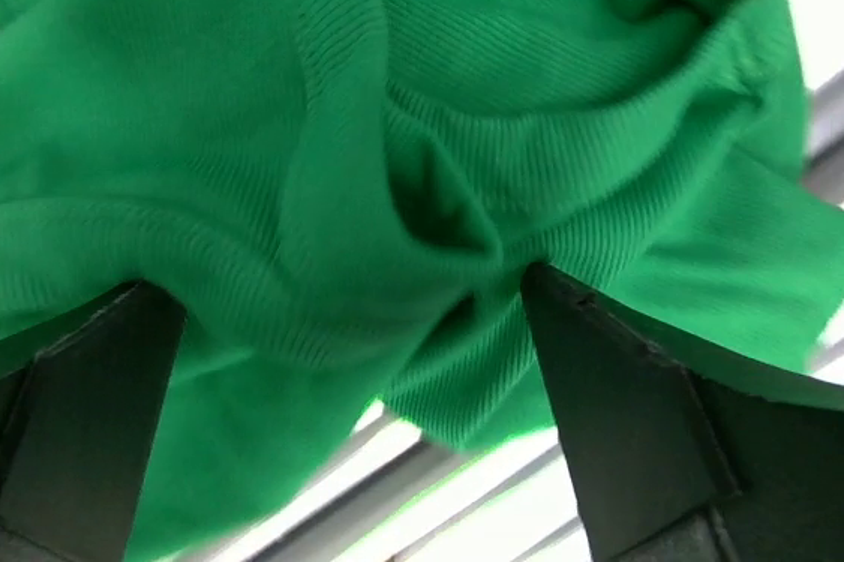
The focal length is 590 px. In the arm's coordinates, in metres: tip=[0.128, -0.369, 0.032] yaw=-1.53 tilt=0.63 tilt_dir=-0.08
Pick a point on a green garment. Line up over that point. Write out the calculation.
Green garment: pixel (312, 89)
Spot straight below the gripper: (358, 283)
Error right in the image ≈ -0.011 m
Error up in the image ≈ 0.049 m
Image right, in the arm's axes = (cos(yaw), sin(yaw)) = (cos(-1.53), sin(-1.53)) = (0.041, -0.999)
Image up, in the arm's axes = (-sin(yaw), cos(yaw)) = (0.999, 0.041)
Move = error right × image right + error up × image up = -0.011 × (0.041, -0.999) + 0.049 × (0.999, 0.041) = (0.049, 0.013) m
Goal = tip + move = (0.128, -0.369) + (0.049, 0.013) = (0.177, -0.356) m
Length of the move = √(0.049² + 0.013²) = 0.051 m
Lined up to begin with (within 0.02 m)? 0.051 ≥ 0.02, so no
